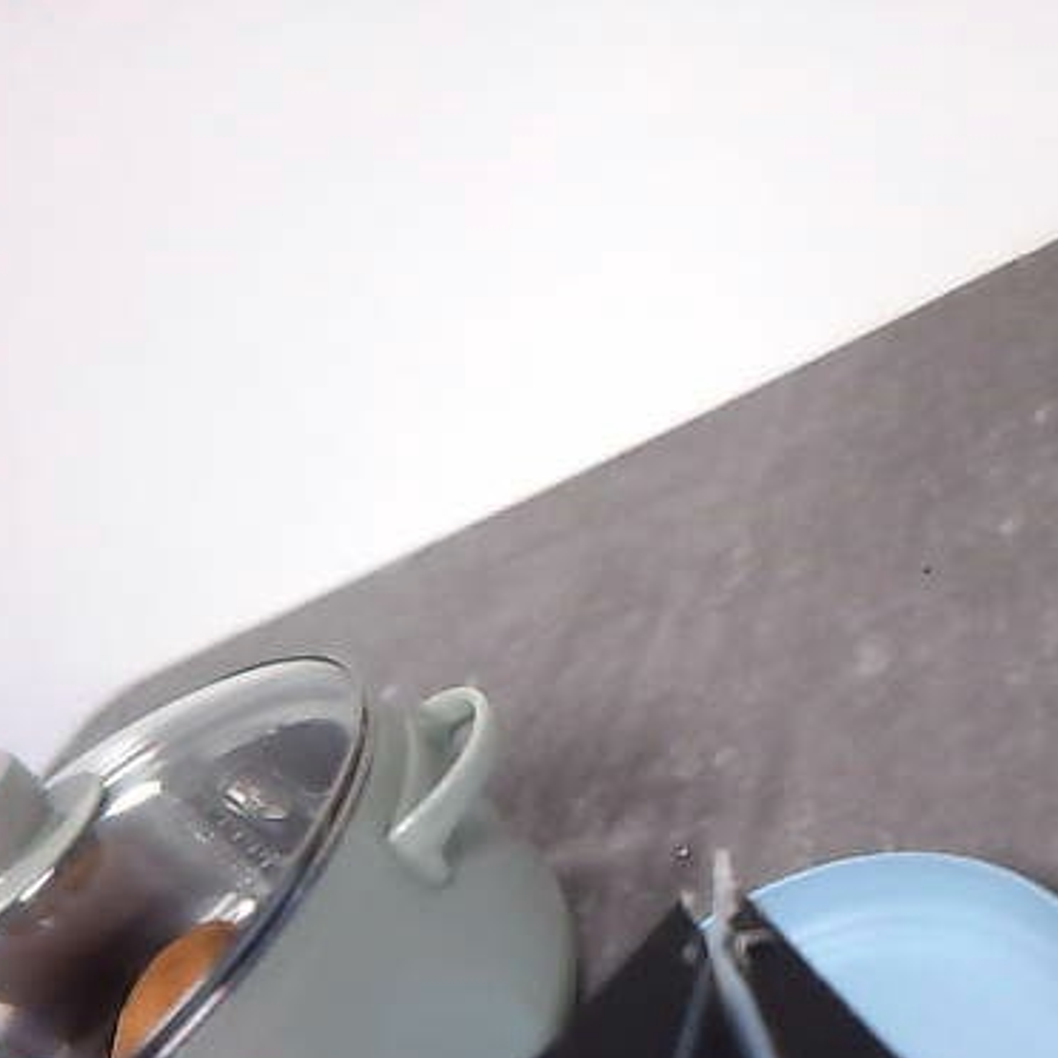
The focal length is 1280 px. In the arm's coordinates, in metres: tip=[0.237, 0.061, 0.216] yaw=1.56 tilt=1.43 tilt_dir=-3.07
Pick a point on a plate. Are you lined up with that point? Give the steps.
Plate: pixel (956, 956)
Where the gripper would land if lowered vertically: below the picture
Error right in the picture ≈ -0.023 m
Error up in the picture ≈ 0.191 m
Picture right, in the arm's axes = (cos(yaw), sin(yaw)) = (cos(1.56), sin(1.56)) = (0.011, 1.000)
Picture up, in the arm's axes = (-sin(yaw), cos(yaw)) = (-1.000, 0.011)
Move = error right × picture right + error up × picture up = -0.023 × (0.011, 1.000) + 0.191 × (-1.000, 0.011) = (-0.191, -0.021) m
Goal = tip + move = (0.237, 0.061) + (-0.191, -0.021) = (0.046, 0.040) m
Length of the move = √((-0.191)² + (-0.021)²) = 0.192 m
Lined up (within 0.02 m)? 0.192 ≥ 0.02, so no
